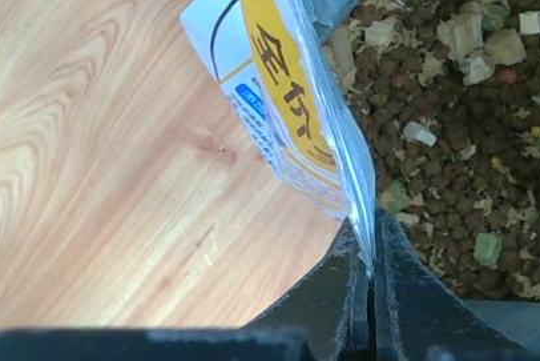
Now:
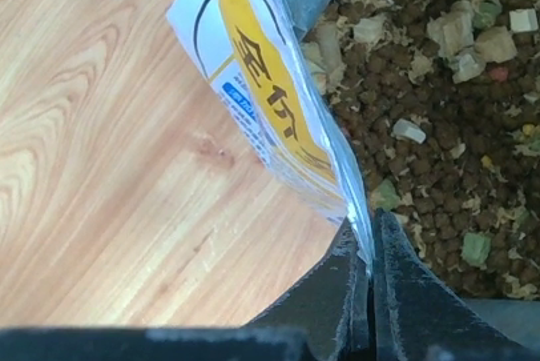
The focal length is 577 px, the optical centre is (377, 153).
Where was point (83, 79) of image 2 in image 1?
[82, 74]
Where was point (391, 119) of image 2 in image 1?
[401, 121]
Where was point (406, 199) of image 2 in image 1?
[417, 199]
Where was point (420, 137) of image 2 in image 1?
[431, 140]
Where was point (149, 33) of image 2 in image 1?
[149, 29]
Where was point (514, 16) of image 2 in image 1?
[523, 18]
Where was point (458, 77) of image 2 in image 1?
[468, 80]
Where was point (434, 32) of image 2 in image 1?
[444, 35]
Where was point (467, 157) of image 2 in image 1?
[477, 158]
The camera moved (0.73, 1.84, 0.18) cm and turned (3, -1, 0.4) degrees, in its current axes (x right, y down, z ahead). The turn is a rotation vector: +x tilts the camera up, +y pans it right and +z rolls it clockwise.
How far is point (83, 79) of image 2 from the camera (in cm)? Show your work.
Same point in image 1: (82, 74)
Lens distortion: small
Corrected for the turn = (82, 74) rotated by (-3, 1, -0.4) degrees = (96, 107)
Parallax in y = 107 - 79 = 28 px
Pixels from centre = 107 - 153 = -46 px
Depth = (focal length · move down - pixels from centre · move ahead) / parallax = (577 · 1.84 - (-46) · 0.18) / 28 = (1061.68 - (-8.28)) / 28 = 1069.96 / 28 = 38.2 cm
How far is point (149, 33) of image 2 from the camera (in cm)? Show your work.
Same point in image 1: (149, 29)
Lens distortion: small
Corrected for the turn = (149, 29) rotated by (-3, 1, -0.4) degrees = (162, 63)
Parallax in y = 63 - 33 = 30 px
Pixels from centre = 63 - 153 = -90 px
Depth = (focal length · move down - pixels from centre · move ahead) / parallax = (577 · 1.84 - (-90) · 0.18) / 30 = (1061.68 - (-16.2)) / 30 = 1077.88 / 30 = 35.9 cm
